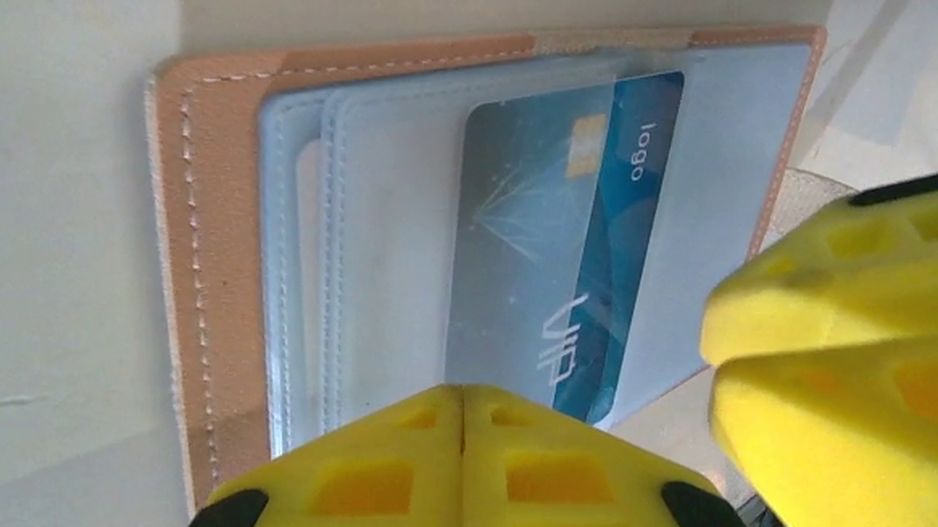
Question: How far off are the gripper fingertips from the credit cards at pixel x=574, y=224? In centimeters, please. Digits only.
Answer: 3.9

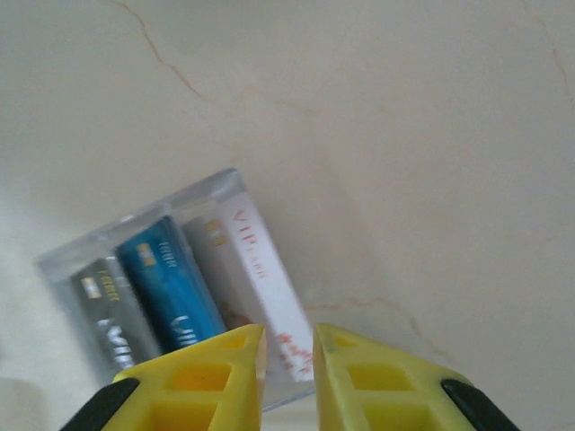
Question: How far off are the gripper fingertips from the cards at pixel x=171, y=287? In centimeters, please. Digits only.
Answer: 8.6

